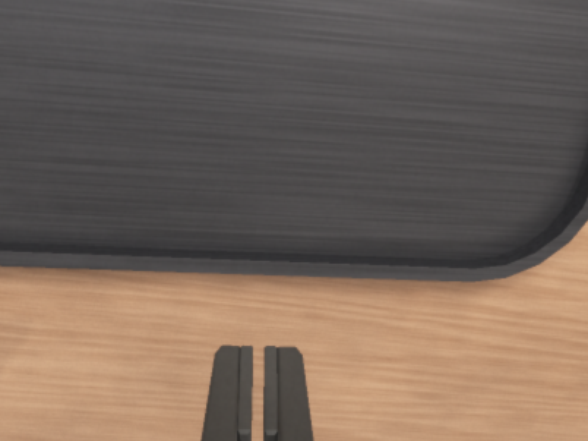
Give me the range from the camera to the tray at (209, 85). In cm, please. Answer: 20.0 centimetres
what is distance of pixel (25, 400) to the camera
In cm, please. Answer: 22.9 centimetres
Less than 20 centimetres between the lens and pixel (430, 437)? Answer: no
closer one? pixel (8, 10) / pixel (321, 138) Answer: pixel (8, 10)
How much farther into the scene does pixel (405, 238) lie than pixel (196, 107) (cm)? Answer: 3.1 centimetres
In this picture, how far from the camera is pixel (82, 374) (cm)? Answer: 23.0 centimetres
